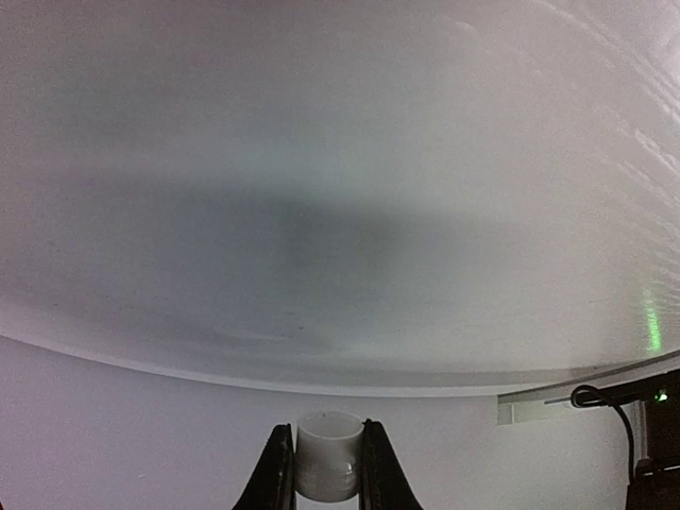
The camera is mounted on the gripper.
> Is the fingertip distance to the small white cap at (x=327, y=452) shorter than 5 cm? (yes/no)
Yes.
